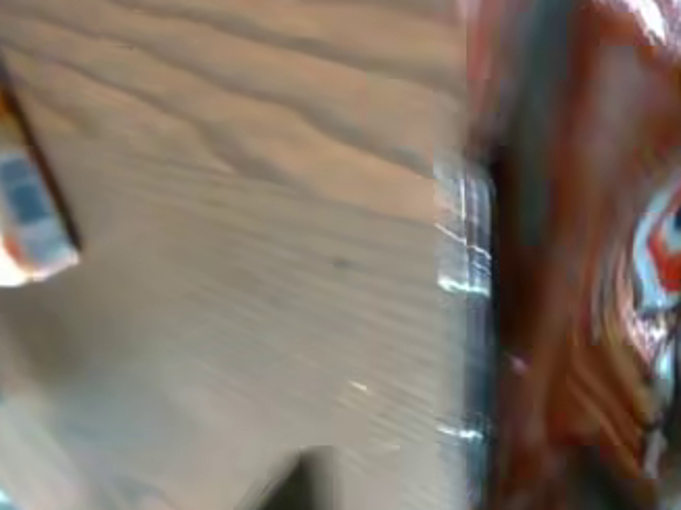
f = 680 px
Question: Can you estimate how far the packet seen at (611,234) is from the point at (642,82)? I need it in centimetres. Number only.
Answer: 1.9

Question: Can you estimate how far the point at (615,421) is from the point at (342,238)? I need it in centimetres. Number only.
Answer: 8.0

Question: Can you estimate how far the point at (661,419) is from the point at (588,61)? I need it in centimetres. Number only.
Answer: 6.4

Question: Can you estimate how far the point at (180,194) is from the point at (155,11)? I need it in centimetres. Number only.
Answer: 5.3

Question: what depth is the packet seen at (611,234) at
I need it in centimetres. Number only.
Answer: 8.2

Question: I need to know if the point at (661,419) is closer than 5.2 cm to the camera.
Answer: no

